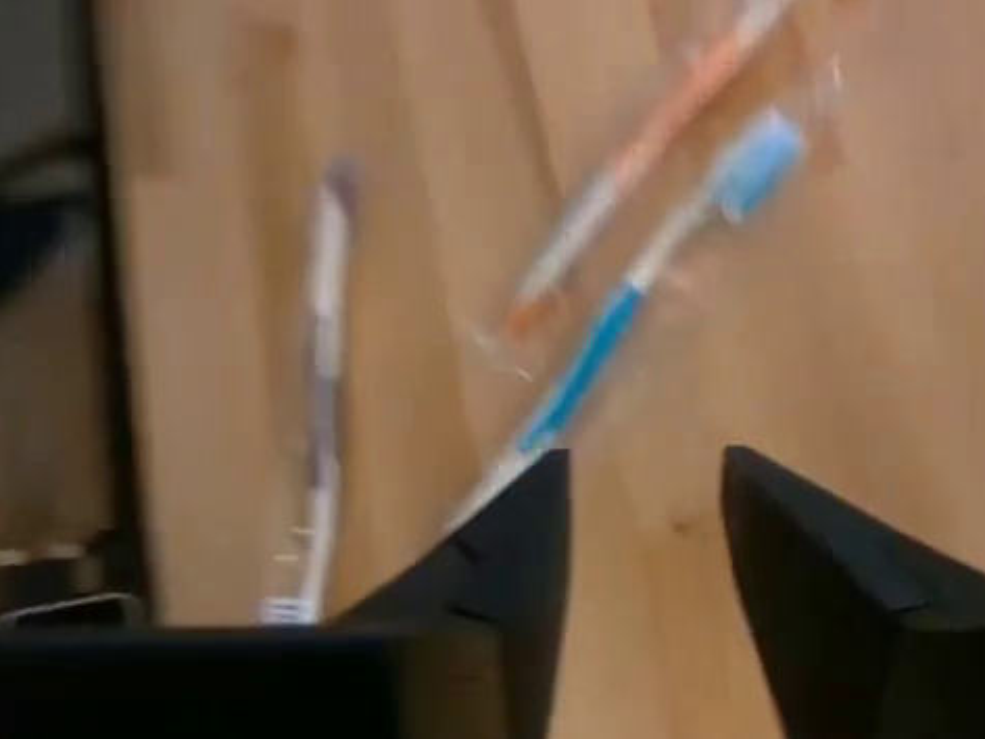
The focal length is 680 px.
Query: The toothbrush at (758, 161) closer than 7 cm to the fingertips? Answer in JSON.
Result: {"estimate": false}
